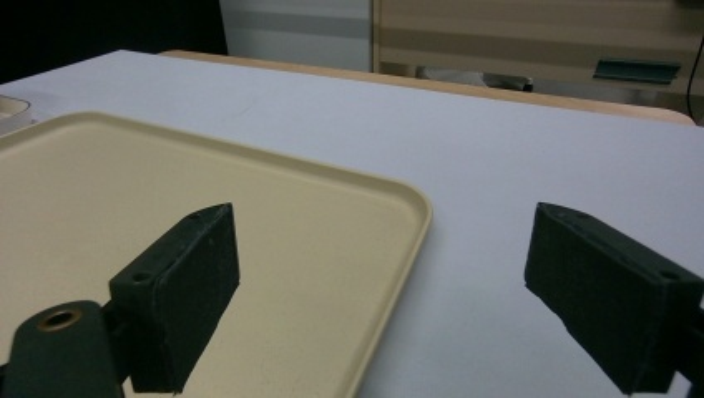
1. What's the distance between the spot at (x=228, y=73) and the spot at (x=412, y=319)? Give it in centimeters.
approximately 43.5 cm
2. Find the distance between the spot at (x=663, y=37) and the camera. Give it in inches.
approximately 42.5 in
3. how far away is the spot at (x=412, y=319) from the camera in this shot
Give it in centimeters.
approximately 17.4 cm
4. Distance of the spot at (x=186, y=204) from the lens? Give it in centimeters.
approximately 25.1 cm
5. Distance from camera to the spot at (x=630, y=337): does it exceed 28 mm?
yes
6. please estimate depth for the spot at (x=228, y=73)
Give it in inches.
approximately 19.2 in
